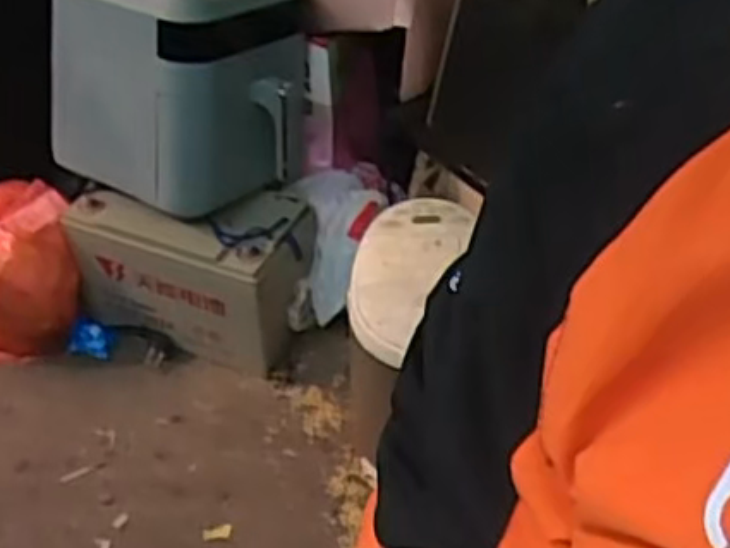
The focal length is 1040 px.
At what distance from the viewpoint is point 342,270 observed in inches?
60.77

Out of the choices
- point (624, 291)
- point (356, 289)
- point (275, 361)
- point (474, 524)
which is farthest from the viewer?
point (275, 361)

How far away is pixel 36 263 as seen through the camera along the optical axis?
1.530 meters

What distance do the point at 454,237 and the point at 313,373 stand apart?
15.77 inches

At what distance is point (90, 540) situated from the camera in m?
1.356

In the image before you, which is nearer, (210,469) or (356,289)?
(356,289)

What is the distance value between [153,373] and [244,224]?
28.6cm

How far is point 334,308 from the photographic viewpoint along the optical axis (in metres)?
1.557

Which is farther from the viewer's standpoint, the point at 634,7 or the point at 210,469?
the point at 210,469

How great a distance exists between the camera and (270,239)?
1.460 m

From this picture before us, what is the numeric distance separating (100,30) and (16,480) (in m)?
0.626

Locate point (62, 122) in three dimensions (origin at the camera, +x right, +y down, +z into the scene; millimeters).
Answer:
(-432, -216, 1468)

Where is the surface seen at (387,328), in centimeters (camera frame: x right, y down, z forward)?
(2.6, 6.4, 122.1)

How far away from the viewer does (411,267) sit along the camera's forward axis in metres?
1.257

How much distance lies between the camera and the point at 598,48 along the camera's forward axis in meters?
0.260

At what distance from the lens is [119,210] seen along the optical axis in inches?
59.00

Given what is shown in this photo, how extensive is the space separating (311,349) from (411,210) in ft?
1.098

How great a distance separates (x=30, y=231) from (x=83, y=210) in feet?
0.272

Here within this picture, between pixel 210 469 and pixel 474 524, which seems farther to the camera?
pixel 210 469

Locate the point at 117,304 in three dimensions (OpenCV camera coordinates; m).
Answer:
(-0.382, 0.048, 1.599)

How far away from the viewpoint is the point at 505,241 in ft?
0.929

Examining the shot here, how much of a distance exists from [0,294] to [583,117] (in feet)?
4.443

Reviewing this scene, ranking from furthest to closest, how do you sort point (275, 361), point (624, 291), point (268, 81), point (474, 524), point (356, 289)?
1. point (275, 361)
2. point (268, 81)
3. point (356, 289)
4. point (474, 524)
5. point (624, 291)
